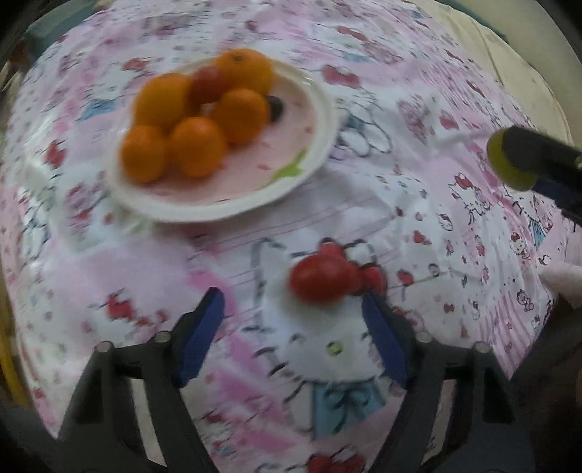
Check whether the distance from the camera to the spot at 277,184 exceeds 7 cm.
yes
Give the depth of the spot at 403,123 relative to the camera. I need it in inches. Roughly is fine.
approximately 7 in
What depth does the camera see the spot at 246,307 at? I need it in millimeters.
approximately 131 mm
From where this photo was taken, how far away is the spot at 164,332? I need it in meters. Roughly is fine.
approximately 0.07 m
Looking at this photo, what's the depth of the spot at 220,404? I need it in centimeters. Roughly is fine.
approximately 10 cm
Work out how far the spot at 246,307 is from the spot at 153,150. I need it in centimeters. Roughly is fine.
approximately 12 cm
